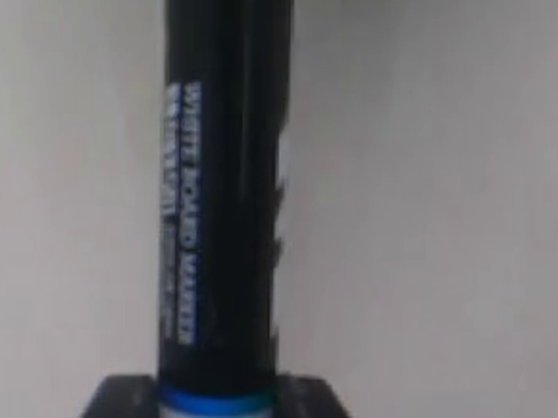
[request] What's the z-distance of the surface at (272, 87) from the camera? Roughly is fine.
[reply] About 10 cm.
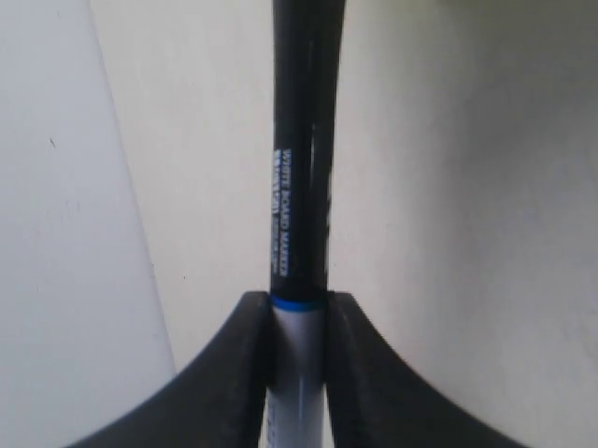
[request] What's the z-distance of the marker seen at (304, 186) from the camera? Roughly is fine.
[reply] About 10 cm.
